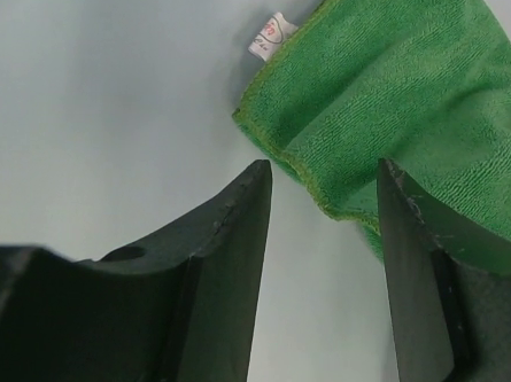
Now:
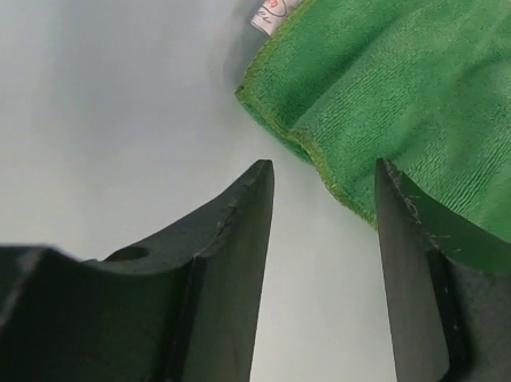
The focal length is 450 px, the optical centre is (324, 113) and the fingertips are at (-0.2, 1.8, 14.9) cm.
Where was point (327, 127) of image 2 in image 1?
[317, 149]
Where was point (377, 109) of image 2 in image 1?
[367, 133]
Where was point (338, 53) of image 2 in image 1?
[331, 79]
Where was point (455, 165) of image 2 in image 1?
[444, 185]
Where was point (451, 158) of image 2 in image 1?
[441, 179]
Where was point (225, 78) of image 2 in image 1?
[223, 101]
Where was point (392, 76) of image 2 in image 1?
[382, 102]
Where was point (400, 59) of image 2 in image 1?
[390, 85]
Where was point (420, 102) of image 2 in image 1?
[410, 126]
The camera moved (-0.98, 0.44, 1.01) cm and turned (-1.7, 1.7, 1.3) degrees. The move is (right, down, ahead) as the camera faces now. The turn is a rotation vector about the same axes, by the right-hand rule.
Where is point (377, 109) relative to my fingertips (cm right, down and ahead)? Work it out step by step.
Same point in image 1: (367, 133)
Lens distortion: small
With the camera's turn undone = (367, 133) rotated by (1.7, -1.7, -1.3) degrees = (354, 119)
Shift in x = 354 - 377 = -23 px
Pixels from centre = 354 - 324 = 30 px
Depth = (focal length * move right - pixels from centre * move ahead) / shift = (450 * (-0.98) - 30 * 1.01) / (-23) = (-441 - 30.3) / (-23) = -471.3 / (-23) = 20.5 cm
Right of the camera = (x - centre x) * depth / focal length = (377 - 324) * 20.5 / 450 = 2.4 cm
Down from the camera = (y - centre y) * depth / focal length = (109 - 113) * 20.5 / 450 = -0.2 cm
Offset = (right, down, depth) - fingertips = (2.4, -0.2, 20.5) - (-0.2, 1.8, 14.9) = (2.6, -2.0, 5.6) cm
Between the fingers? no
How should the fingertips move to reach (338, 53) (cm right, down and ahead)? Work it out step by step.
Same point in image 1: (331, 79)
Lens distortion: small
With the camera's turn undone = (331, 79) rotated by (1.7, -1.7, -1.3) degrees = (317, 66)
Shift in x = 317 - 338 = -21 px
Pixels from centre = 317 - 324 = -7 px
Depth = (focal length * move right - pixels from centre * move ahead) / shift = (450 * (-0.98) - (-7) * 1.01) / (-21) = (-441 - (-7.07)) / (-21) = -433.93 / (-21) = 20.7 cm
Right of the camera = (x - centre x) * depth / focal length = (338 - 324) * 20.7 / 450 = 0.6 cm
Down from the camera = (y - centre y) * depth / focal length = (53 - 113) * 20.7 / 450 = -2.8 cm
Offset = (right, down, depth) - fingertips = (0.6, -2.8, 20.7) - (-0.2, 1.8, 14.9) = (0.8, -4.6, 5.8) cm
Between the fingers? no
